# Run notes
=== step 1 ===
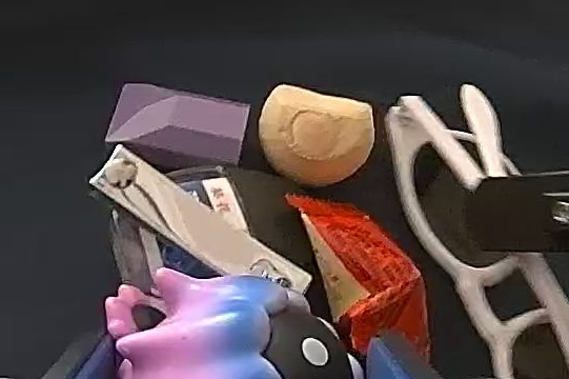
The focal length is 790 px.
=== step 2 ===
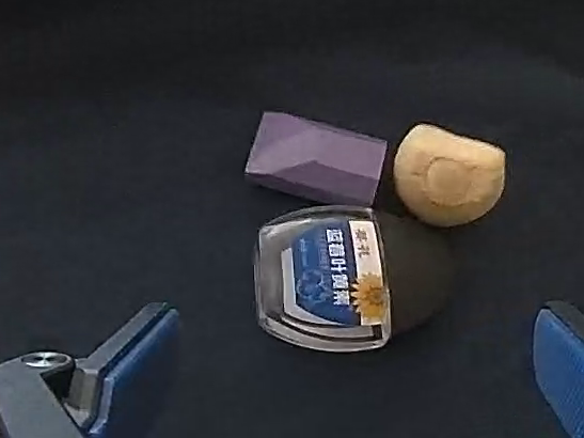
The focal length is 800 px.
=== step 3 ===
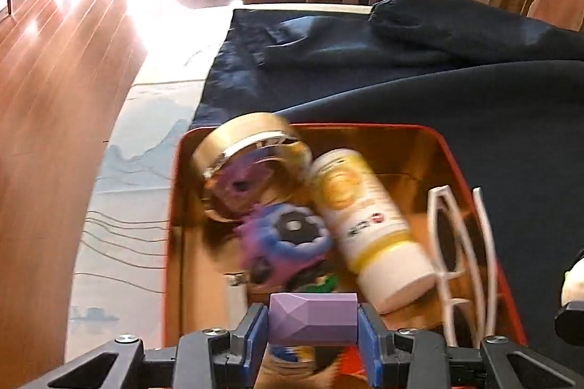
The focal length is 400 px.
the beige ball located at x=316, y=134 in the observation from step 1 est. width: 31 mm.
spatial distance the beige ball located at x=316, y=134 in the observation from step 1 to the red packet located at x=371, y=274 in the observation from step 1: 42 mm.
